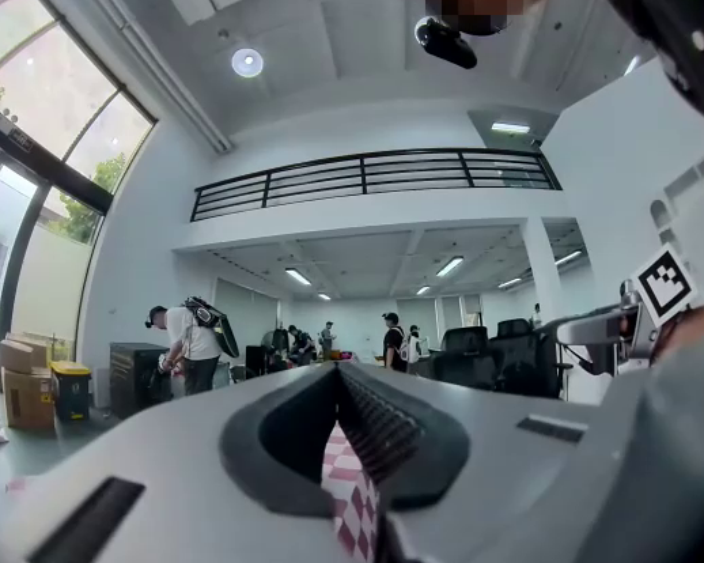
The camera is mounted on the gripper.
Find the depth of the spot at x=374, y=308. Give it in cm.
About 726.5 centimeters
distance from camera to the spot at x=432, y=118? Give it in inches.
About 115.6 inches
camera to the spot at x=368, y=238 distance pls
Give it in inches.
About 127.0 inches
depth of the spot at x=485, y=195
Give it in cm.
About 227.0 centimeters
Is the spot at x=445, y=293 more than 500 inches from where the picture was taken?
Nope
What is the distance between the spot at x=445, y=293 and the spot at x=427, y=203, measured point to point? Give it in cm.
About 518.9 centimeters
